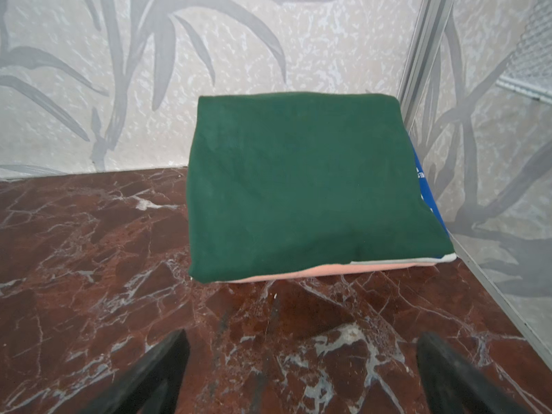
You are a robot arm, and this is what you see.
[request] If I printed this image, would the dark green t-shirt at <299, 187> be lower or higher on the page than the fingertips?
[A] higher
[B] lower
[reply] A
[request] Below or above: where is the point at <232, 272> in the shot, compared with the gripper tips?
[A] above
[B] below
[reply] A
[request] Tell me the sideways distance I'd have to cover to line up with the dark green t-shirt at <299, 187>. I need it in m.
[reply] right: 0.003m
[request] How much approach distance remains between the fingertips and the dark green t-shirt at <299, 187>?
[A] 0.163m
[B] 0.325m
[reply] A
